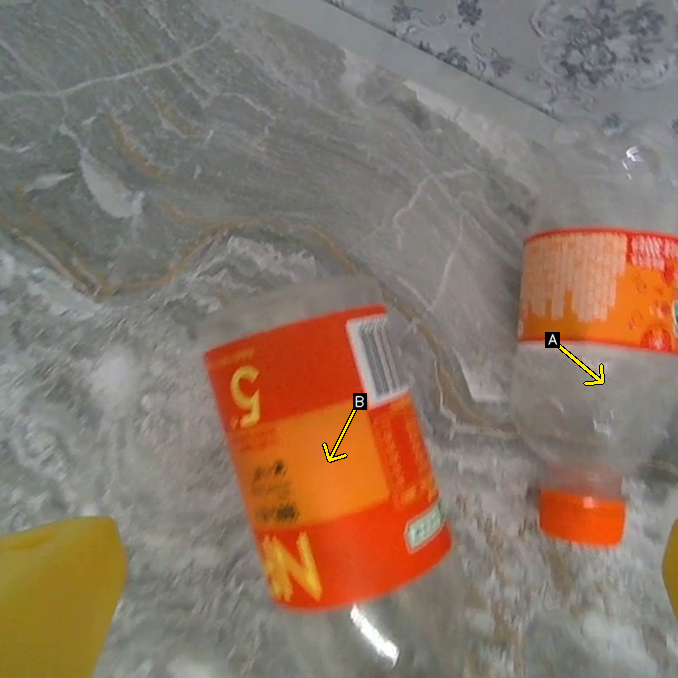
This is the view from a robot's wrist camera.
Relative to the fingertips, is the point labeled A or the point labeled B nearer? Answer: point labeled B
